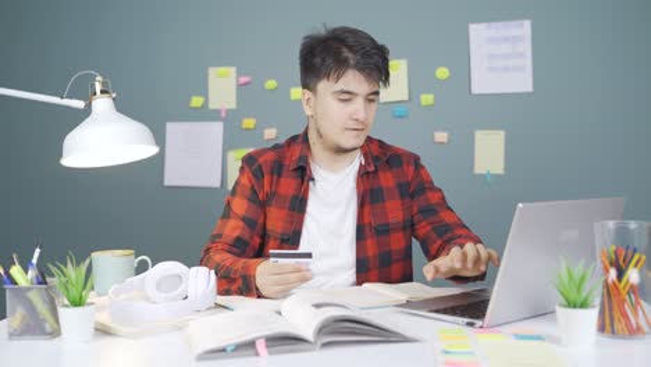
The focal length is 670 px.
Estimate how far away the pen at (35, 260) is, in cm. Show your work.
Edge pixels: (38, 243), (41, 284)
Actual size parallel to the image plane ≈ 6.6 cm
Apparent size = √((41 − 38)² + (284 − 243)²) = 41 px
Depth = focal length × actual size / apparent size = 670 × 6.6 / 41 = 107.9 cm
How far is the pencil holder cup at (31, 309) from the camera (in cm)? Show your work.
Edge pixels: (5, 312), (58, 312)
Actual size parallel to the image plane ≈ 8.3 cm
Apparent size = 58 − 5 = 53 px
Depth = focal length × actual size / apparent size = 670 × 8.3 / 53 = 104.9 cm
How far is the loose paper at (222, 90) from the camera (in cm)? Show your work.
Edge pixels: (222, 66), (222, 109)
Actual size parallel to the image plane ≈ 17.3 cm
Apparent size = 109 − 66 = 43 px
Depth = focal length × actual size / apparent size = 670 × 17.3 / 43 = 269.6 cm
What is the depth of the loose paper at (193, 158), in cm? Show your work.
Edge pixels: (193, 121), (193, 187)
Actual size parallel to the image plane ≈ 26.4 cm
Apparent size = 187 − 121 = 66 px
Depth = focal length × actual size / apparent size = 670 × 26.4 / 66 = 268.0 cm
